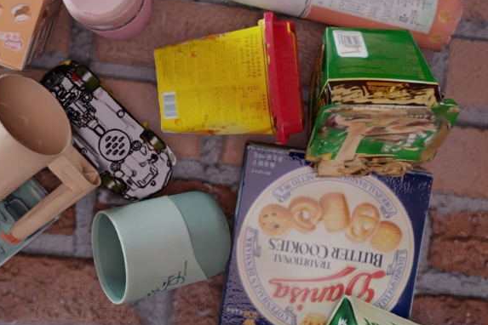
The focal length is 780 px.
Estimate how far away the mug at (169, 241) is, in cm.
71.1
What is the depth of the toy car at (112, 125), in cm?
72.8
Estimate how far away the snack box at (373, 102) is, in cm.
69.8
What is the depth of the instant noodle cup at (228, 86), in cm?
71.0
